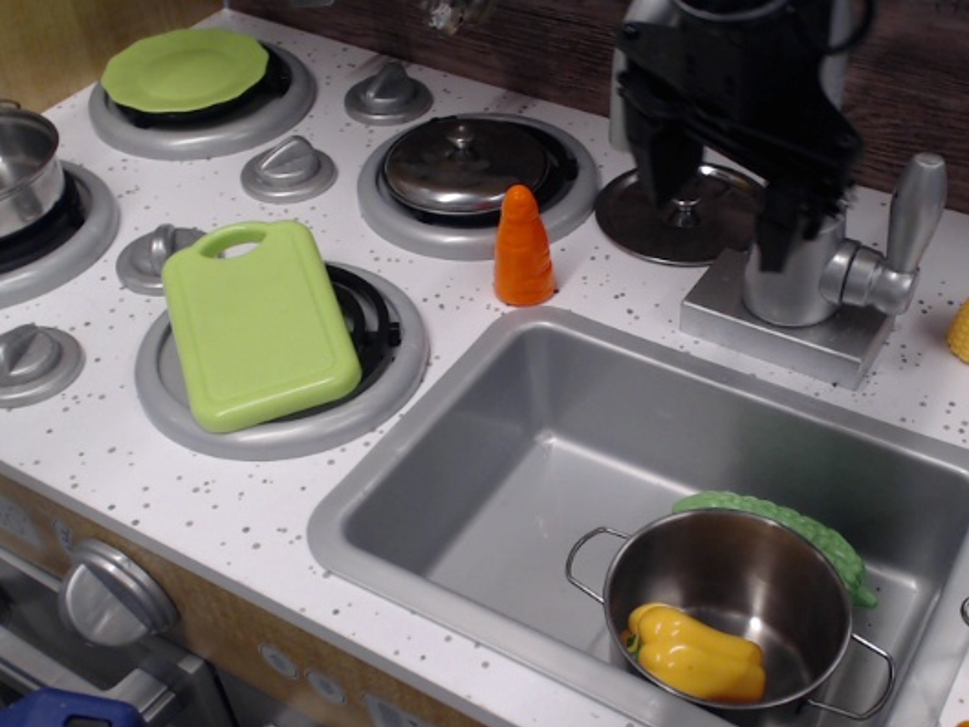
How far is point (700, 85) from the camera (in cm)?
37.1
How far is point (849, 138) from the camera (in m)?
0.359
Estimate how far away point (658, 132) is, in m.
0.410
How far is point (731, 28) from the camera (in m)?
0.341
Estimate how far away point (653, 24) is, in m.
0.397
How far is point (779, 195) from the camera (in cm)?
37.5
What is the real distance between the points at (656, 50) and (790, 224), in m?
0.077
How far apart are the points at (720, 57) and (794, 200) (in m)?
0.053
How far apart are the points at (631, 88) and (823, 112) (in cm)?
7.4
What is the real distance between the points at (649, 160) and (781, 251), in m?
0.064
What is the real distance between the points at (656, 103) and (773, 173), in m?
0.054
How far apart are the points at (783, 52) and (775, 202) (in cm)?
4.9
